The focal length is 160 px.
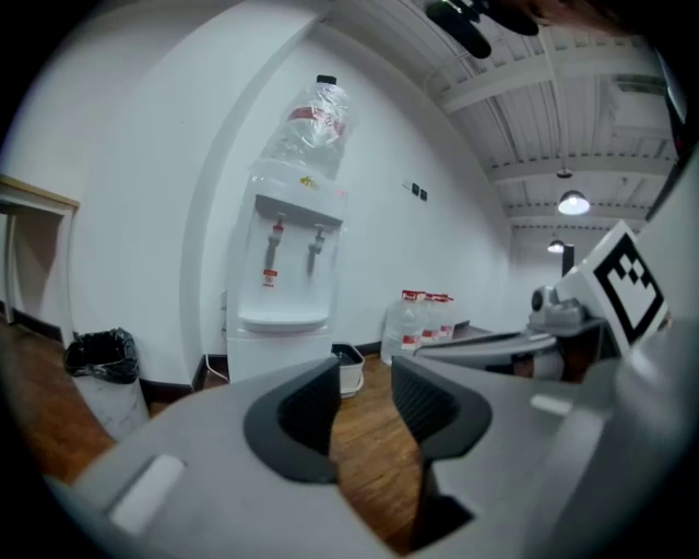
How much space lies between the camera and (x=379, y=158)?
1053 mm

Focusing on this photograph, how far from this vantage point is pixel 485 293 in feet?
7.93

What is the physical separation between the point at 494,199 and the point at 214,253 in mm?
4608

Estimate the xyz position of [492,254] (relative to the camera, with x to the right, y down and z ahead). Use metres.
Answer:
(2.611, -0.403, 2.541)

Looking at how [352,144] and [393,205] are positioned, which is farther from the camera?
[393,205]

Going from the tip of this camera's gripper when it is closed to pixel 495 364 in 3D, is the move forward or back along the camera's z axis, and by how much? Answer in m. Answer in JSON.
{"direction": "back", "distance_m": 0.038}

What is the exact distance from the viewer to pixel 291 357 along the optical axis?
40.1 cm

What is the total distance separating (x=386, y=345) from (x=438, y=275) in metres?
0.92

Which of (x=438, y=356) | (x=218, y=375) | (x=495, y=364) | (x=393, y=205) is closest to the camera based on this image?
(x=495, y=364)

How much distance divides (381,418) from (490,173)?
4.38m

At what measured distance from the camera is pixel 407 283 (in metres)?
1.26

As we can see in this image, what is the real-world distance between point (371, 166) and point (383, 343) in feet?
3.98

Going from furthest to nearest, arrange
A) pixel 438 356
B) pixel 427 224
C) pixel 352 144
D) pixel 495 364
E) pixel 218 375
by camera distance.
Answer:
pixel 427 224 → pixel 352 144 → pixel 218 375 → pixel 438 356 → pixel 495 364

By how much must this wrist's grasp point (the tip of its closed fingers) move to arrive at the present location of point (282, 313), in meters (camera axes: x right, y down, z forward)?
(-0.194, 0.045, 0.295)

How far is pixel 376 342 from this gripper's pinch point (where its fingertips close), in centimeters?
108.7

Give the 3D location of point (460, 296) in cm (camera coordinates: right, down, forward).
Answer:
(133.1, 25.1, 182.5)

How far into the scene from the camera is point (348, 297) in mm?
968

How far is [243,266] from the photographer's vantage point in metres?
0.33

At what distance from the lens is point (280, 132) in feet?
1.28

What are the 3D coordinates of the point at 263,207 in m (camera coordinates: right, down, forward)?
(-0.213, -0.163, 0.347)

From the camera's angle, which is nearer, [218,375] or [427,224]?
[218,375]

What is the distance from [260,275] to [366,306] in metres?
0.77

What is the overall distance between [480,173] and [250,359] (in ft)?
12.78

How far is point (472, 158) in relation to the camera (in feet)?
7.00

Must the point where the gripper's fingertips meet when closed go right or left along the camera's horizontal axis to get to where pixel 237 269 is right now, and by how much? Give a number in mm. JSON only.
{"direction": "left", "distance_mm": 263}

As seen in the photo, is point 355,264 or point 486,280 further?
point 486,280

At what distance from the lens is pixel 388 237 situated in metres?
1.12
